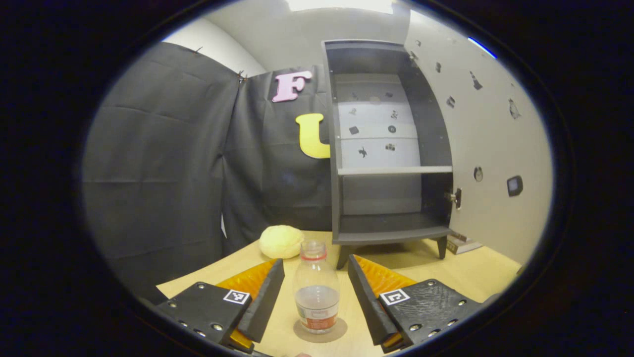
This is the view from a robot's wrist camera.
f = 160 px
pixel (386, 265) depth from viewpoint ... 0.41 meters
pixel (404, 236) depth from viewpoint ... 0.37 meters
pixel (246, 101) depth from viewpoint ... 0.96 meters
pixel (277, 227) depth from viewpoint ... 0.57 meters
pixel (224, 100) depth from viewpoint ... 0.89 meters
